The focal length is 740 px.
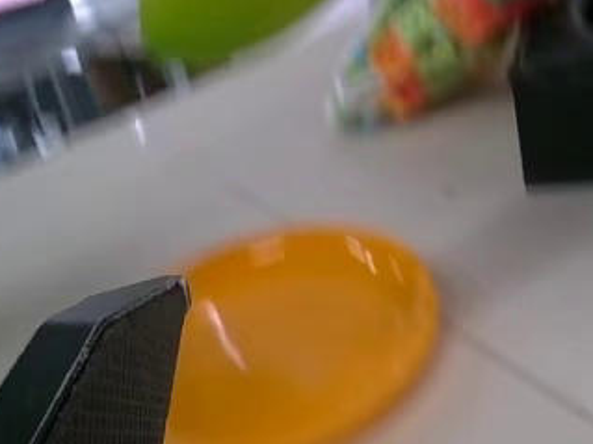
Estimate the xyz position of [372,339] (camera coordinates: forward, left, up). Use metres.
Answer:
(0.388, -0.041, -0.062)

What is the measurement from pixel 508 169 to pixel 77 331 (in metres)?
0.488

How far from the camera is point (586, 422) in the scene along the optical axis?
1.028 feet

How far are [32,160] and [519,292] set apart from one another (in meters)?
0.574

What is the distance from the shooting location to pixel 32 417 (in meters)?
0.063

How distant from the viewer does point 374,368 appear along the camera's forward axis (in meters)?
0.367

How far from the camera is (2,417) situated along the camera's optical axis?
0.209 ft

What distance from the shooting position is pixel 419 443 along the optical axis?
326 millimetres

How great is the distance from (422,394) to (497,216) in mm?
167

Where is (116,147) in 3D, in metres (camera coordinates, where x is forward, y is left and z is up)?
(0.768, 0.183, 0.076)

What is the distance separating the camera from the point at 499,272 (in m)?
0.424

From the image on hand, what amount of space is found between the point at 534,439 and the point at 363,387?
8.5 cm

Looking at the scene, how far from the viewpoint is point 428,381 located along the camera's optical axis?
14.12 inches

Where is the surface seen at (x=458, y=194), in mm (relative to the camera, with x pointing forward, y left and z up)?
(514, -114, 20)

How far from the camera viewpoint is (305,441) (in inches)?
12.98

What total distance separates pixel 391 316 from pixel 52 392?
13.60 inches

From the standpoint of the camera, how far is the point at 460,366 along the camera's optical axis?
1.189ft
